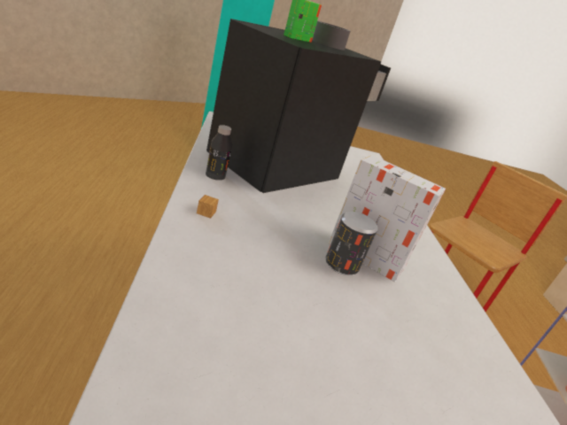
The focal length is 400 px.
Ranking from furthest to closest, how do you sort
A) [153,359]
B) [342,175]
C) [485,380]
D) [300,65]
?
[342,175] > [300,65] > [485,380] > [153,359]

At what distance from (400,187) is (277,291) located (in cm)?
30.3

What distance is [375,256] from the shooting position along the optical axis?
82.5 cm

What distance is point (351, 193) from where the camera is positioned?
0.814 m

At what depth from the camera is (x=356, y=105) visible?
108.7cm

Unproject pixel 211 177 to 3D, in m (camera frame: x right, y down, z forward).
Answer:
(-0.181, -0.088, 1.000)

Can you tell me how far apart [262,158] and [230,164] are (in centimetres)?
13.0

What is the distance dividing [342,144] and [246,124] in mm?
298

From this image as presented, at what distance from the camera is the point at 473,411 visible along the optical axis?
58.3cm

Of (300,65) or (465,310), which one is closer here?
(465,310)

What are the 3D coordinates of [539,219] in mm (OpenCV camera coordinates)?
(1416, 37, 2204)

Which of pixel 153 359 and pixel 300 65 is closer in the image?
pixel 153 359

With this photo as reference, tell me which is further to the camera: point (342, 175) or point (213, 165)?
point (342, 175)

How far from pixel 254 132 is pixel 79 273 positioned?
135.7 centimetres

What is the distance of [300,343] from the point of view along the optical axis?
0.607 m

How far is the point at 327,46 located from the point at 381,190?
464 millimetres

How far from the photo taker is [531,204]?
222.7cm

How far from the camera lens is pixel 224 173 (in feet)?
3.305

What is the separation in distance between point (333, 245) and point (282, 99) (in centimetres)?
35.7

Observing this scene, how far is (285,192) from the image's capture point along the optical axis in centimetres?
104.6

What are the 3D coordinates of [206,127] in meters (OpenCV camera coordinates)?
(-0.252, -0.278, 1.307)

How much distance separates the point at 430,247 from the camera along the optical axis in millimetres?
994

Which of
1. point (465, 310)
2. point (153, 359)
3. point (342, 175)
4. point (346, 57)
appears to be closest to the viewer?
point (153, 359)
